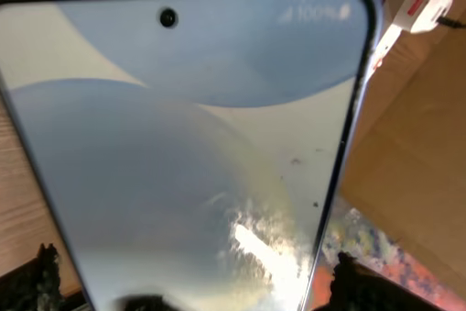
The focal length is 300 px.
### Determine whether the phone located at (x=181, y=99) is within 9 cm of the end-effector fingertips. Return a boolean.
True

